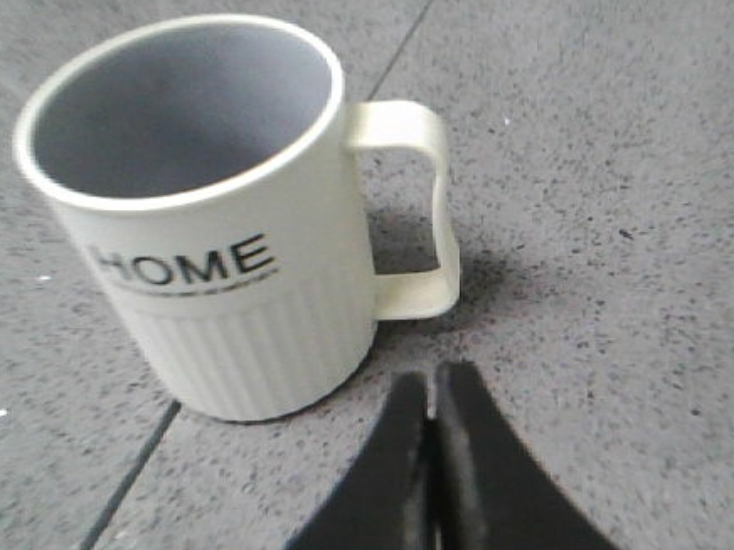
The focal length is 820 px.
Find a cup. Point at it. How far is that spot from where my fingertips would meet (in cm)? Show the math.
Where the fingertips would meet: pixel (444, 433), depth ≈ 11.7 cm
Cup: pixel (191, 147), depth ≈ 24.3 cm
Forward = object depth - fingertip depth = 24.3 - 11.7 = 12.6 cm
Right of the fingertips ≈ -7.4 cm
Down from the fingertips ≈ -5.0 cm
Straight-line distance = sqrt(forward^2 + right^2 + down^2) = sqrt(12.6^2 + (-7.4)^2 + (-5.0)^2) = 15.4 cm
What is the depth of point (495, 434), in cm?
9.3
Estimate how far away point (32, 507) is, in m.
0.235
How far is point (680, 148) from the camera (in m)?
0.321
